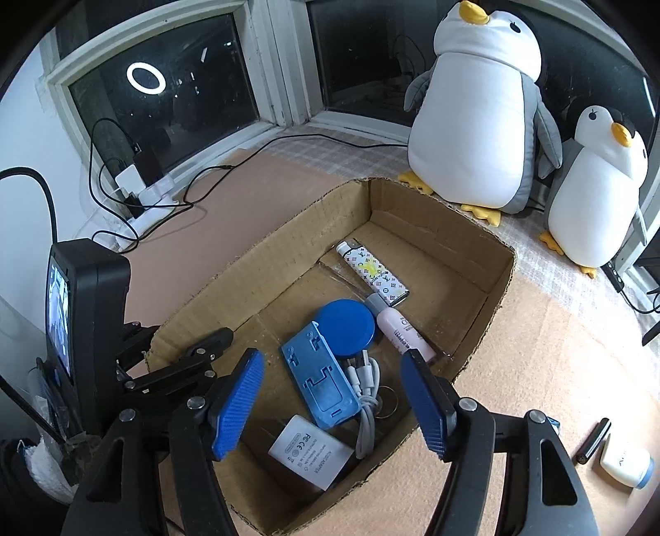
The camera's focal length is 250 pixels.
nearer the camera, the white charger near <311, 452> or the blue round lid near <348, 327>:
The white charger.
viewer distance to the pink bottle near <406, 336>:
18.1 centimetres.
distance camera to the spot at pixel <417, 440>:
15.7 centimetres.
